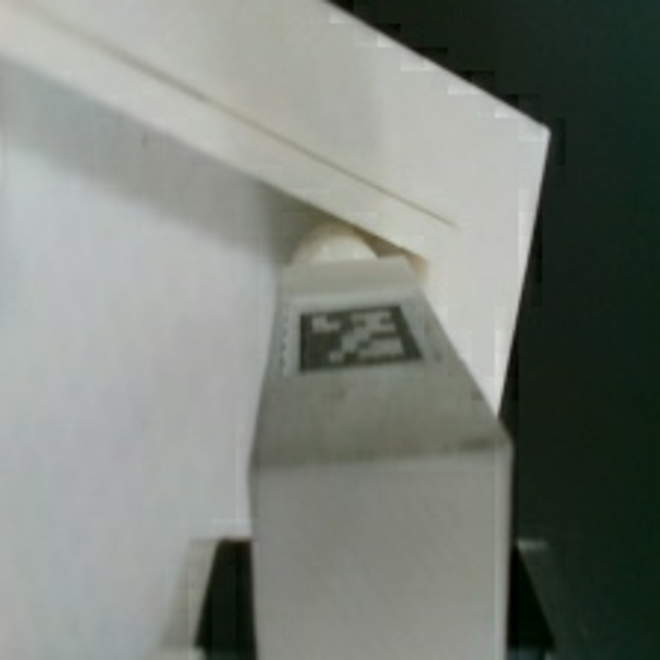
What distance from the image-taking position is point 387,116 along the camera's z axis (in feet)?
0.379

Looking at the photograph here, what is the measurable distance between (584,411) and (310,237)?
4.13 inches

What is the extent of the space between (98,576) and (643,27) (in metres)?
0.200

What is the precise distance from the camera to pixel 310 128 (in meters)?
0.114

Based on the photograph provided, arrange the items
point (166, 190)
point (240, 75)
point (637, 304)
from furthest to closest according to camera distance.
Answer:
point (637, 304)
point (166, 190)
point (240, 75)

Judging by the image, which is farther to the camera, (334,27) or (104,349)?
(104,349)

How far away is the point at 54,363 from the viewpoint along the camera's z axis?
138 mm

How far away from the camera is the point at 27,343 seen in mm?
136

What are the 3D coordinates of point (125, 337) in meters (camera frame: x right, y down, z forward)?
(-0.062, 0.002, 0.139)

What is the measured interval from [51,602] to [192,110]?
0.337 feet

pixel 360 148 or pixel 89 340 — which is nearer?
pixel 360 148

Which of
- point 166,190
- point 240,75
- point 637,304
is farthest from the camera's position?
point 637,304

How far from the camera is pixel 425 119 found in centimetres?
11.7

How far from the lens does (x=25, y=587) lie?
146 millimetres

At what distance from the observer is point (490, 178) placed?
4.76 inches

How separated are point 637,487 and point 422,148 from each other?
11.9 centimetres

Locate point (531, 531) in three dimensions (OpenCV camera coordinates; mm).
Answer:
(71, 42, 169)

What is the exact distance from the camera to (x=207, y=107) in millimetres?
110

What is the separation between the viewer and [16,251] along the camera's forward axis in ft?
0.435

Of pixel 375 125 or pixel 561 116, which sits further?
pixel 561 116

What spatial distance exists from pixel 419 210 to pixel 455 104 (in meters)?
0.017

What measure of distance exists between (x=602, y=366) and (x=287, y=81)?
0.407 feet

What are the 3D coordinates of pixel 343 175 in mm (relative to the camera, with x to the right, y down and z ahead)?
(2, -21, 116)
